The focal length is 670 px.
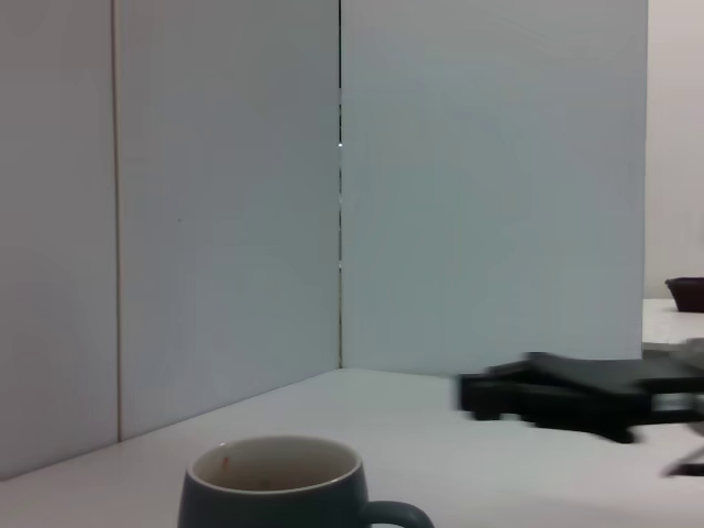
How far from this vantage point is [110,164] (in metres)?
0.599

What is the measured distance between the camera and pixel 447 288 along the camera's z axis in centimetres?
87.3

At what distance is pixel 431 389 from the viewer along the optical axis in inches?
32.11

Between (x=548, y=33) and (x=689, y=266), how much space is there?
5.722 feet

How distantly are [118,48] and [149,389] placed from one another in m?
0.317

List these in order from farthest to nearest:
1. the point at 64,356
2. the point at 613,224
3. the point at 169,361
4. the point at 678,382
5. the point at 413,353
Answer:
1. the point at 413,353
2. the point at 613,224
3. the point at 169,361
4. the point at 64,356
5. the point at 678,382

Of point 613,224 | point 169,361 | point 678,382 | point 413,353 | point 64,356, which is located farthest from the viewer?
point 413,353

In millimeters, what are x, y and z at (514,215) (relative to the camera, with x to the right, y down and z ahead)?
(210, -64, 830)

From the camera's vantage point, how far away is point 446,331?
87.7cm

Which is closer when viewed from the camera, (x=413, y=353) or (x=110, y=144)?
(x=110, y=144)

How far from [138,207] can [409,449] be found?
0.333 metres

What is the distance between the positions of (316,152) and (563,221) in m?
0.320

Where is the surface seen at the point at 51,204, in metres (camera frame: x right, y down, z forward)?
(-0.240, -0.052, 0.554)

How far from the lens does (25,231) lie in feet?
1.770

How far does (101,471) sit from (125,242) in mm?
200

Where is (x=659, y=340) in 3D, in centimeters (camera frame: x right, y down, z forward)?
(70.6, 16.5, 151.9)

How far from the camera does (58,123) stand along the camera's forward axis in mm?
555

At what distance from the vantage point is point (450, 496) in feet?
1.598

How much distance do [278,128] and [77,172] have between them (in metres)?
0.286

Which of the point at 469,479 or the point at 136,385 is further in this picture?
the point at 136,385

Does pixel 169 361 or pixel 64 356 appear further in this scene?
pixel 169 361

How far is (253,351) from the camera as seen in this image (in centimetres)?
77.7

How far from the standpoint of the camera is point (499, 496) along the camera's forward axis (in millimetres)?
486
